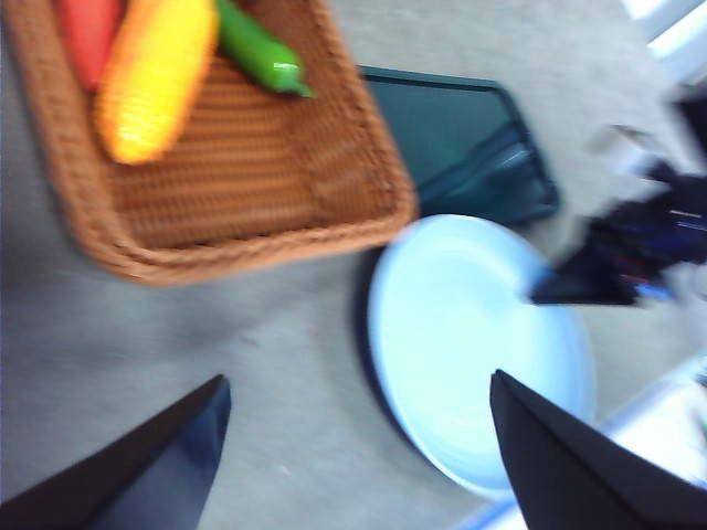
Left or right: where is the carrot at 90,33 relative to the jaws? left
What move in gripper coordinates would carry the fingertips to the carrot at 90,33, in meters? left 0.153 m / up 0.094 m / forward 0.205 m
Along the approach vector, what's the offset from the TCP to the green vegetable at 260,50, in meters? 0.265 m
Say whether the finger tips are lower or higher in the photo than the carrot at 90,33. lower
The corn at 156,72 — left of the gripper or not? yes
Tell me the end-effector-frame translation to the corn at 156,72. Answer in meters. left 0.112 m / up 0.074 m / forward 0.187 m
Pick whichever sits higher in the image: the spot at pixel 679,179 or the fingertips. the spot at pixel 679,179
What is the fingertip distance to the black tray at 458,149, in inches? 15.6 in
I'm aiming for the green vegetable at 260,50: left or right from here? left
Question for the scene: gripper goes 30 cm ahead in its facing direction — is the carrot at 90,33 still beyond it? no
